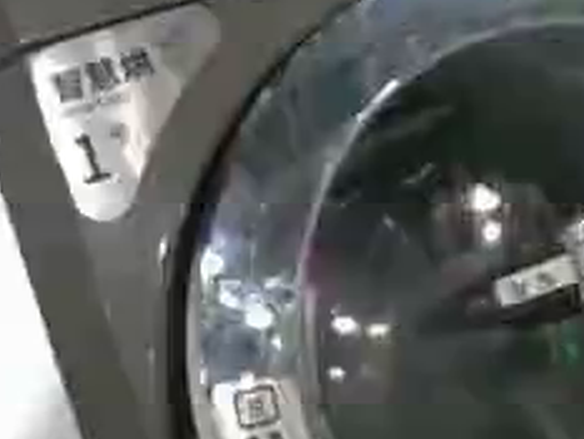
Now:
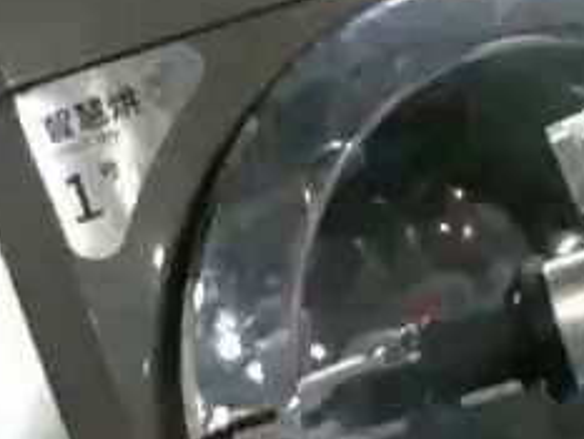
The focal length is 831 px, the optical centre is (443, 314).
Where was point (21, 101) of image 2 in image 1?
[32, 59]
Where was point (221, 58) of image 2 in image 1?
[236, 23]
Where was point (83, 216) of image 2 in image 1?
[92, 178]
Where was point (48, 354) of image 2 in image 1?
[52, 317]
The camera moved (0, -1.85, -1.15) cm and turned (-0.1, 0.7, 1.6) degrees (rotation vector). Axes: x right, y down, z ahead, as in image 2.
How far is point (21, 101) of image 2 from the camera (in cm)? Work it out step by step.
In image 1: (32, 59)
Lens distortion: small
With the camera's turn undone = (32, 59) rotated by (0.1, -0.7, -1.6) degrees = (12, 68)
Disparity in y = 68 - 101 = -33 px
Pixels from centre = 68 - 314 = -246 px
Depth = (focal length * move down - pixels from centre * move ahead) / disparity = (831 * (-1.85) - (-246) * (-1.15)) / (-33) = (-1537.35 - 282.9) / (-33) = -1820.25 / (-33) = 55.2 cm
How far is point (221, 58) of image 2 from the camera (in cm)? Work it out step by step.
In image 1: (236, 23)
Lens distortion: small
With the camera's turn undone = (236, 23) rotated by (0.1, -0.7, -1.6) degrees = (217, 26)
Disparity in y = 26 - 58 = -32 px
Pixels from centre = 26 - 314 = -288 px
Depth = (focal length * move down - pixels from centre * move ahead) / disparity = (831 * (-1.85) - (-288) * (-1.15)) / (-32) = (-1537.35 - 331.2) / (-32) = -1868.55 / (-32) = 58.4 cm
